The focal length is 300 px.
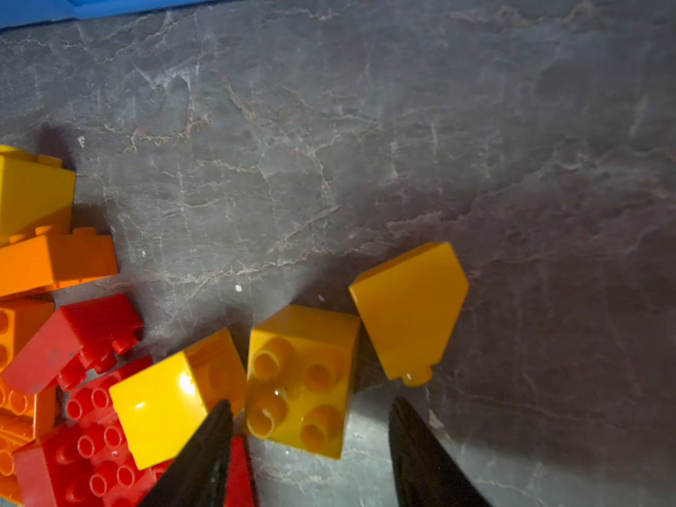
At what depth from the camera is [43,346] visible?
0.113 m

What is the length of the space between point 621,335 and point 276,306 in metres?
0.124

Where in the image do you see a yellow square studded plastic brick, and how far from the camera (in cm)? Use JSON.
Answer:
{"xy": [302, 381], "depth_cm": 8.8}

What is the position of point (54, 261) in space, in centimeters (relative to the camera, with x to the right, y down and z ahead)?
(-12.0, 0.3, 11.3)

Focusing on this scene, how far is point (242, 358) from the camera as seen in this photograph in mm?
133

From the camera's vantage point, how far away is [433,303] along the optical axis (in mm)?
89

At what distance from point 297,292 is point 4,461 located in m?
0.187

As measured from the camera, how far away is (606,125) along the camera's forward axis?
0.359 feet

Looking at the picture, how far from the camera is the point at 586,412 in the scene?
114 mm

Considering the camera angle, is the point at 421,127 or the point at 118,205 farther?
the point at 118,205

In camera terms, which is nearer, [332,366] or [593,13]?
[332,366]

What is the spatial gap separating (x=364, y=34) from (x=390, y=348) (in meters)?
0.112

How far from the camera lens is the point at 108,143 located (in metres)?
0.139

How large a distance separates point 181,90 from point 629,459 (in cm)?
22.1

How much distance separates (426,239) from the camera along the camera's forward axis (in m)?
0.119

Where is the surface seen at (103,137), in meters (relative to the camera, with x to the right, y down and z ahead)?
(-0.121, -0.056, 0.140)

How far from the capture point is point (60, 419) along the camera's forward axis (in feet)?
0.493

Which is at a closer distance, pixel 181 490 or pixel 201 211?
pixel 181 490
